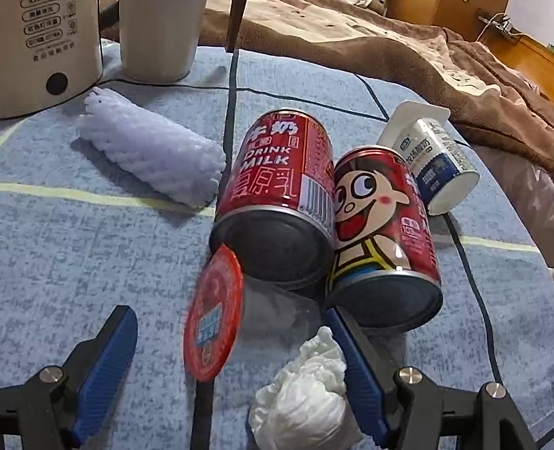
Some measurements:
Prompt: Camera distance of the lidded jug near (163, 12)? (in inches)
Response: 8.4 inches.

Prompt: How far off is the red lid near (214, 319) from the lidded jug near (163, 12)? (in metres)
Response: 0.249 metres.

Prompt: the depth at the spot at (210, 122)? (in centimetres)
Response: 22.6 centimetres.

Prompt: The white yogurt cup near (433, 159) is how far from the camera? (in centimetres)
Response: 19.0 centimetres.

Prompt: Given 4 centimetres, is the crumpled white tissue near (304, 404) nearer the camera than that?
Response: No.

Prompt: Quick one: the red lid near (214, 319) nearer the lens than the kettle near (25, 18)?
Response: Yes.

